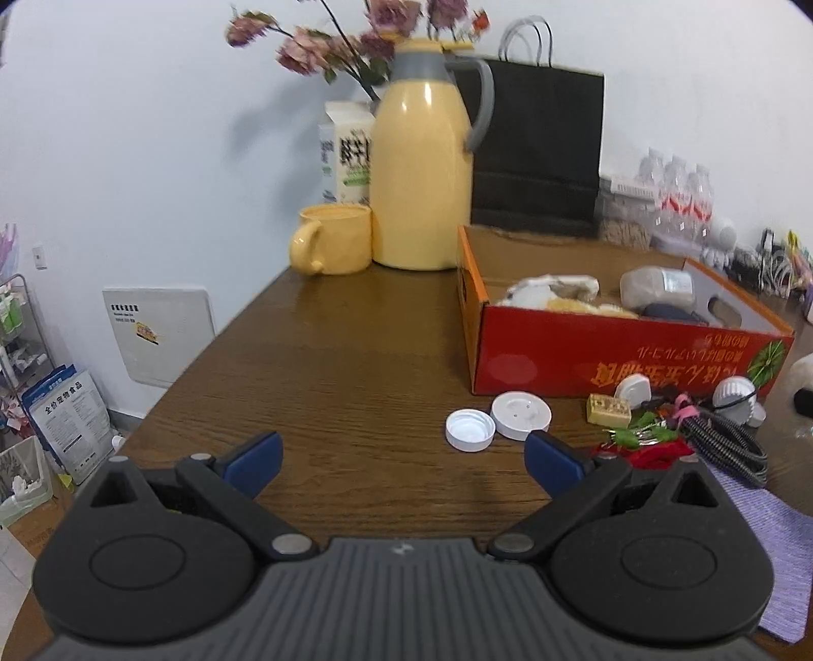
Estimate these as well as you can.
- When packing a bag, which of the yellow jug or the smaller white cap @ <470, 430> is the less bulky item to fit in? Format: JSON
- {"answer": "the smaller white cap"}
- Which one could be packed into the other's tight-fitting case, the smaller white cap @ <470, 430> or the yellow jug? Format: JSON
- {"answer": "the smaller white cap"}
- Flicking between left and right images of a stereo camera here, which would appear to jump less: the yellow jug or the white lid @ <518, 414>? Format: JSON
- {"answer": "the yellow jug"}
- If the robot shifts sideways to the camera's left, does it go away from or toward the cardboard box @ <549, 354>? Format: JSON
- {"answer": "away from"}
